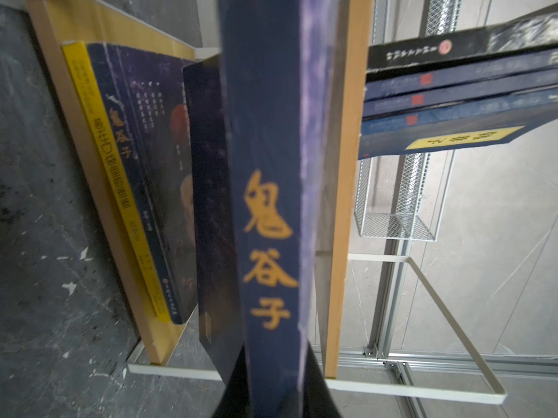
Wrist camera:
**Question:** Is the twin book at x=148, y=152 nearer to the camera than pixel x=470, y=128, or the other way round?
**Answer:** the twin book at x=148, y=152

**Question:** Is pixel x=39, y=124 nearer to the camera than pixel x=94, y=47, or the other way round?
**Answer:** pixel x=94, y=47

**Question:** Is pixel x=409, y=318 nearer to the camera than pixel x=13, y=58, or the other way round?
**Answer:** pixel x=13, y=58

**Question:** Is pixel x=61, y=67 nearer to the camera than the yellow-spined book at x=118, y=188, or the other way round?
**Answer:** pixel x=61, y=67

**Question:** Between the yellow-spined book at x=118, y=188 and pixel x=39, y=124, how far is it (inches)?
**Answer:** 2.3 inches

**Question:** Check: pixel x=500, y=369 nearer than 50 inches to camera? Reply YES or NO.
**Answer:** YES

